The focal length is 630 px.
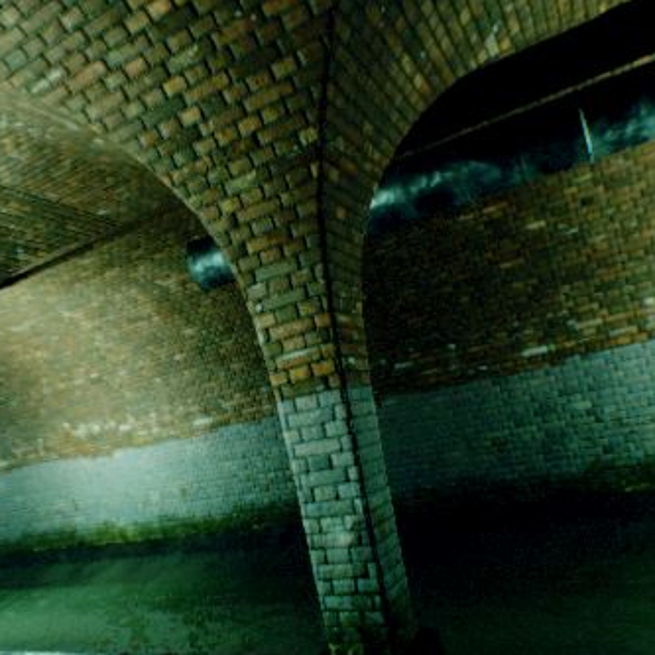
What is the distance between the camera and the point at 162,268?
8.80m

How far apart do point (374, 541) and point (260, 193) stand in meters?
2.15

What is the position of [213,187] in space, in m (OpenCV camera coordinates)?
(-0.73, -0.85, 3.88)

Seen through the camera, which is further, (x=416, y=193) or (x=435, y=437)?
(x=435, y=437)

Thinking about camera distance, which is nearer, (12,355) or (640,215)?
(640,215)

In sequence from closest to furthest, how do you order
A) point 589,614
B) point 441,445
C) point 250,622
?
1. point 589,614
2. point 250,622
3. point 441,445

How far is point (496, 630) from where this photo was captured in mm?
5771

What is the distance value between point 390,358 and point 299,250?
203 inches

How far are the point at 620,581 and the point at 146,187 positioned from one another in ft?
20.0

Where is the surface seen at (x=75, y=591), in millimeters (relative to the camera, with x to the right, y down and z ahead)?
(-4149, 4346, 9538)

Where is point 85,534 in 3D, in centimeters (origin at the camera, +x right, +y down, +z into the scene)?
(-447, 382, 1079)

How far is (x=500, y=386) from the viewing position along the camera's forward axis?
8.30m

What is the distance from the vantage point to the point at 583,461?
7912 mm

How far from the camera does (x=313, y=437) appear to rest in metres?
3.80

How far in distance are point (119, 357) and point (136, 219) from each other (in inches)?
145

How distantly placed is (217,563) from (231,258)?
6.67 meters

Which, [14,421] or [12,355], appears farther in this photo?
[14,421]

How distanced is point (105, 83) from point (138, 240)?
4124 mm

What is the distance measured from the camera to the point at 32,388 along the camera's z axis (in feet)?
36.2

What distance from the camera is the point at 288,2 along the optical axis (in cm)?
331

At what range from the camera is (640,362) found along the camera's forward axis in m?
7.77

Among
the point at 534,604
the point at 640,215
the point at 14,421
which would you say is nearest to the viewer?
the point at 534,604

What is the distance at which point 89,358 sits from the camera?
10.4m
